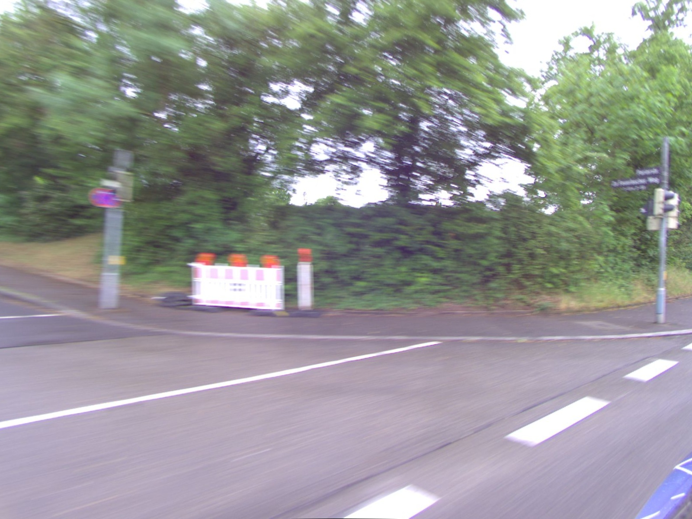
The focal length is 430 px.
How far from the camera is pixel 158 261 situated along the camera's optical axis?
1259 centimetres

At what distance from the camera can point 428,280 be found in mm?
10343

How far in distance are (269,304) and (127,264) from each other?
18.8 feet

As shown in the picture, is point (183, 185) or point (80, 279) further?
point (80, 279)

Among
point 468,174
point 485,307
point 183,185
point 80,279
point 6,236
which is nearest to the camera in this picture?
point 485,307

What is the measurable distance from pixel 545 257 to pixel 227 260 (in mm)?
8050

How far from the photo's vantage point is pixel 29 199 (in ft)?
57.1

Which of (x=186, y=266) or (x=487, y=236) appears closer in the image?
(x=487, y=236)

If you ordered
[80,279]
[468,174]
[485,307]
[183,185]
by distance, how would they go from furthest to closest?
[80,279]
[183,185]
[468,174]
[485,307]

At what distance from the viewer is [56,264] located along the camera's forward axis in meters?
14.5

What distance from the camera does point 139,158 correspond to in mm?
12469

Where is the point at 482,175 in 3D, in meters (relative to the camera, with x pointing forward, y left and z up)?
(10.75, -3.42, 2.02)

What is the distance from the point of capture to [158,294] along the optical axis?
10.8 m

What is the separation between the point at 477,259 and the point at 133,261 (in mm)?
10103

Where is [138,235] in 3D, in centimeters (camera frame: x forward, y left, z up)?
(1282, 623, 69)

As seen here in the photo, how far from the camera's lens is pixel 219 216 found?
11.6 meters

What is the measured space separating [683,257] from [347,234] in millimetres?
17299

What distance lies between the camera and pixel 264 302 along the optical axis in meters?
9.92

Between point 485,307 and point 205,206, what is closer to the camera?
point 485,307

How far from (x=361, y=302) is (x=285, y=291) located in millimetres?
1890

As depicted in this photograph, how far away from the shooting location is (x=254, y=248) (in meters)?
11.1

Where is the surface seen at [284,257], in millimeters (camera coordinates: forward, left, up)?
(10644, 1515, 55)

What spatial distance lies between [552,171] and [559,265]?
9.32ft
